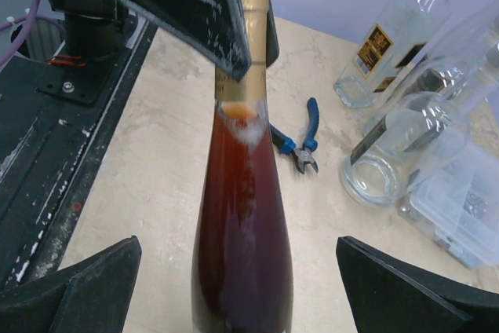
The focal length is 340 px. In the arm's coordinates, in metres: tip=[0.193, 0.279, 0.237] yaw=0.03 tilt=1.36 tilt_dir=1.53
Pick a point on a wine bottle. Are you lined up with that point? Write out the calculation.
Wine bottle: at (241, 257)
Going straight down, the gripper lands at: (170, 331)
Offset right in the image ≈ 0.015 m
Offset up in the image ≈ 0.011 m
Image right, in the arm's axes = (cos(yaw), sin(yaw)) = (cos(0.03), sin(0.03)) = (1.000, 0.030)
Image up, in the arm's axes = (-sin(yaw), cos(yaw)) = (-0.030, 1.000)
Move = offset right × image right + offset up × image up = 0.015 × (1.000, 0.030) + 0.011 × (-0.030, 1.000) = (0.015, 0.011) m
New position = tip + move = (0.193, 0.279) + (0.015, 0.011) = (0.208, 0.290) m
Distance to move = √(0.015² + 0.011²) = 0.019 m
Lined up (within 0.02 m)? 0.019 < 0.02, so yes
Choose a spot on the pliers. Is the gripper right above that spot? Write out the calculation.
Pliers: at (285, 144)
Going straight down, the gripper lands at: (170, 331)
Offset right in the image ≈ 0.129 m
Offset up in the image ≈ 0.235 m
Image right, in the arm's axes = (cos(yaw), sin(yaw)) = (cos(0.03), sin(0.03)) = (1.000, 0.030)
Image up, in the arm's axes = (-sin(yaw), cos(yaw)) = (-0.030, 1.000)
Move = offset right × image right + offset up × image up = 0.129 × (1.000, 0.030) + 0.235 × (-0.030, 1.000) = (0.122, 0.239) m
New position = tip + move = (0.193, 0.279) + (0.122, 0.239) = (0.315, 0.518) m
Distance to move = √(0.122² + 0.239²) = 0.268 m
Lined up (within 0.02 m)? 0.268 ≥ 0.02, so no
